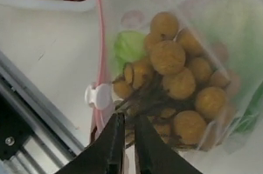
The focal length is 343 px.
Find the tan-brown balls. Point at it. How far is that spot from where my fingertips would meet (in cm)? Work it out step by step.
Where the fingertips would meet: at (128, 122), depth: about 14.9 cm
Tan-brown balls: at (177, 83), depth: about 24.6 cm
Forward = object depth - fingertip depth = 24.6 - 14.9 = 9.7 cm
Right of the fingertips: about 3.4 cm
Down from the fingertips: about -1.5 cm
Total distance = sqrt(forward^2 + right^2 + down^2) = sqrt(9.7^2 + 3.4^2 + (-1.5)^2) = 10.4 cm
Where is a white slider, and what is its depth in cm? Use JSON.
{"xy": [101, 97], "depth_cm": 20.0}
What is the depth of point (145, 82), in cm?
24.9
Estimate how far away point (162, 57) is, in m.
0.253
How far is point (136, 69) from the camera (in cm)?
25.2
